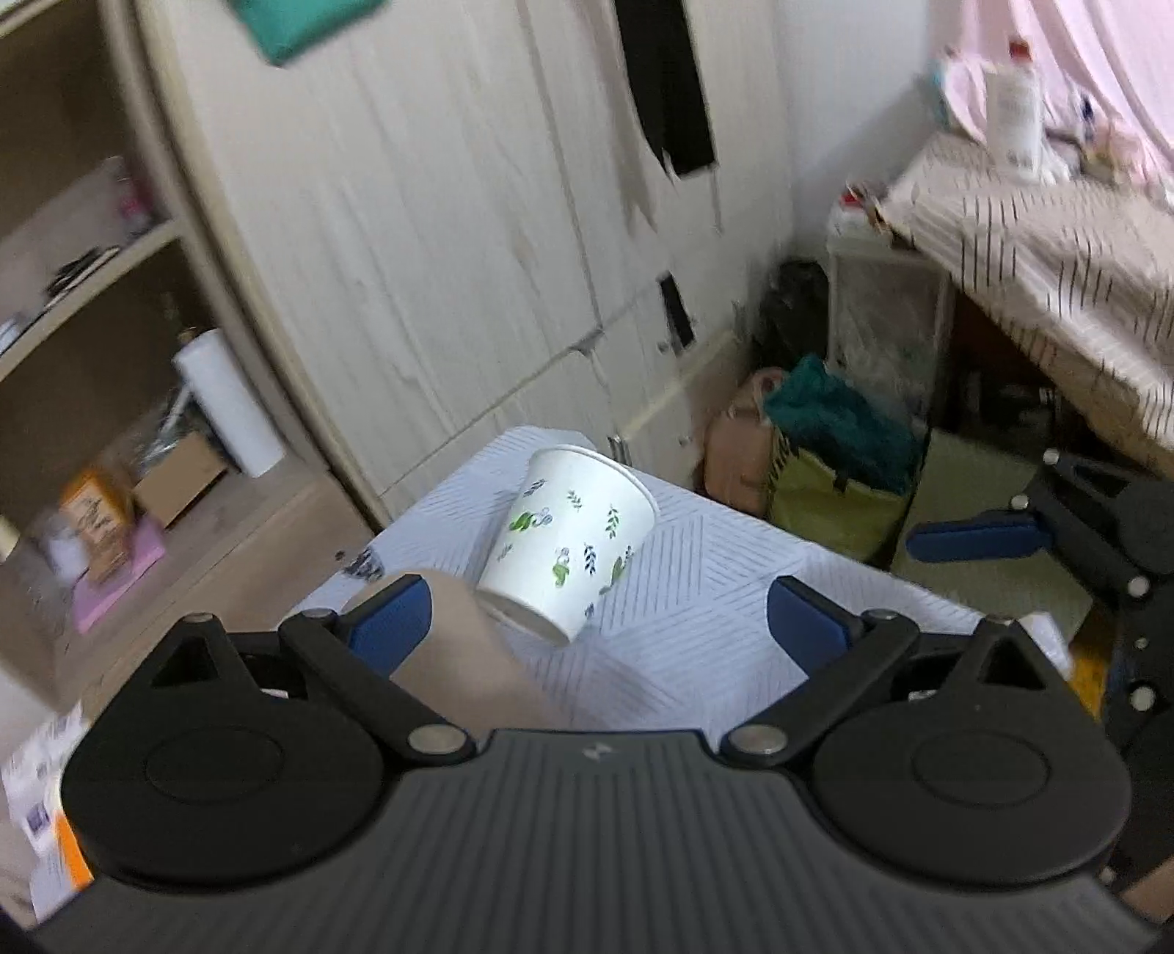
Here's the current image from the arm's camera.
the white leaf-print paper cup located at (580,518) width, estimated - 2.4 inches
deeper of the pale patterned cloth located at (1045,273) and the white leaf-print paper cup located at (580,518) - the pale patterned cloth
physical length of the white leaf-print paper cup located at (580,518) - 3.5 inches
